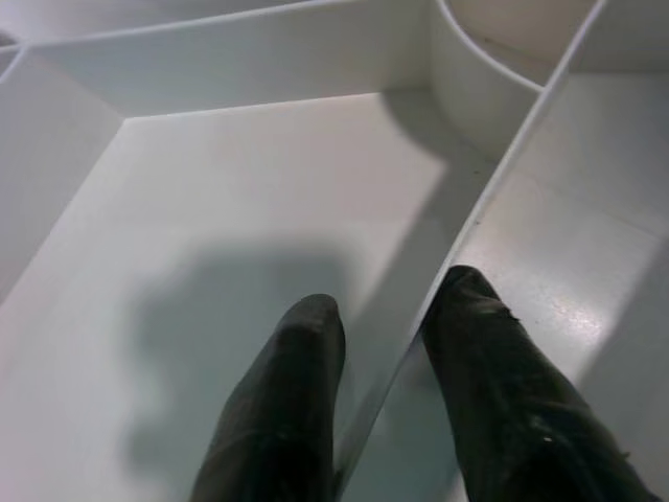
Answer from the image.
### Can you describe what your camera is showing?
My two dark gripper fingers are reaching down on either side of a thin, pale dividing wall, with a curved wall near the top and shadows on the pale surface below.

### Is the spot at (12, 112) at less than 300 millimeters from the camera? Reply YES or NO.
YES

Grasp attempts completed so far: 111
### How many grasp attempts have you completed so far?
111 grasp attempts

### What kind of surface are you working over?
I'm over a smooth, pale surface divided up by thin upright walls.

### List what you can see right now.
Two dark gripper fingers, thin pale walls, a curved wall, a pale flat base and shadows.

